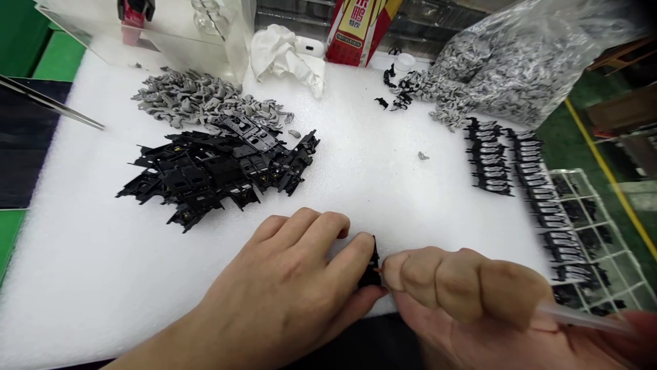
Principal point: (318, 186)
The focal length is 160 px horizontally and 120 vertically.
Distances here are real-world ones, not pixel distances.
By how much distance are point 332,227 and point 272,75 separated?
9.25 inches

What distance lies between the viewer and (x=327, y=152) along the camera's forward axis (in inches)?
7.33

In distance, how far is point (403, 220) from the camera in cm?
18.3

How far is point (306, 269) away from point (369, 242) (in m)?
0.057

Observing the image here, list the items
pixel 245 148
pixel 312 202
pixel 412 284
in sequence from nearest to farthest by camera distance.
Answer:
pixel 412 284, pixel 245 148, pixel 312 202

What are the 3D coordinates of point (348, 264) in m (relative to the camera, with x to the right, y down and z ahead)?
(0.020, 0.069, 0.109)

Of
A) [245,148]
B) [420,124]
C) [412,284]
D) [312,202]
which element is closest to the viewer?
[412,284]

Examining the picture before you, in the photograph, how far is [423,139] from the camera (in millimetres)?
214

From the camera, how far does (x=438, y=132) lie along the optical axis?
222 millimetres

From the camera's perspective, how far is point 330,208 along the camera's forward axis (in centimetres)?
17.1

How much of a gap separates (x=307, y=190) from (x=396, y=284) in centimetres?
12.7

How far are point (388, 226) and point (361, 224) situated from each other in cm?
3.1

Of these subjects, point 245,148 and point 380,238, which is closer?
point 245,148

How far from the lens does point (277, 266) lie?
0.342ft

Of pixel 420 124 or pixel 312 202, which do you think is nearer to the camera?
pixel 312 202

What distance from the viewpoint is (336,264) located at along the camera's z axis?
0.110 m

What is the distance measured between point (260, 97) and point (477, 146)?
29.0 centimetres

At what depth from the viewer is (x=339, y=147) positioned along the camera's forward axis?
0.190 m

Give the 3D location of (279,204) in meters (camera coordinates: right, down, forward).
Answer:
(-0.039, 0.025, 0.165)

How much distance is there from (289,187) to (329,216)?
0.058 metres

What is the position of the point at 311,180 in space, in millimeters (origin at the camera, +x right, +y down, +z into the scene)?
(-8, -8, 176)

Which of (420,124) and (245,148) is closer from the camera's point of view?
(245,148)

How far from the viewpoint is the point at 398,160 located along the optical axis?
20.0 cm
